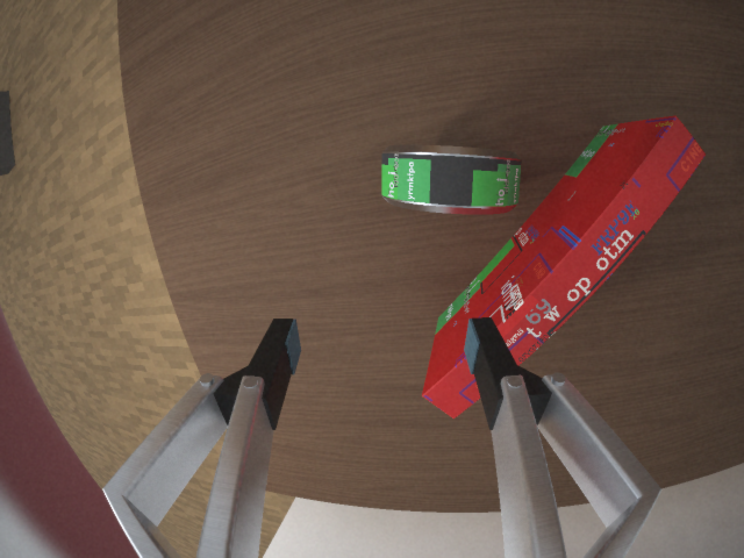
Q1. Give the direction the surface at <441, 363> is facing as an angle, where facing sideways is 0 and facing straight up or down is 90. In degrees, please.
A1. 0

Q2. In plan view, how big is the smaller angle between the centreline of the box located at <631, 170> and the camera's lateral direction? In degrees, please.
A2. 54

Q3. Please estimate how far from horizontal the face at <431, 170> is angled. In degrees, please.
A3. 11

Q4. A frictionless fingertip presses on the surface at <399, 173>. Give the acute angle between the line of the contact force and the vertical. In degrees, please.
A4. 39

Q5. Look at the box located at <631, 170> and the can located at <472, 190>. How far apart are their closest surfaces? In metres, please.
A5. 0.02

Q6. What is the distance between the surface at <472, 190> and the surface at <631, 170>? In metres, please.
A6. 0.08

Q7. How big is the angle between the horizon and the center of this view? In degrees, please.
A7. 65

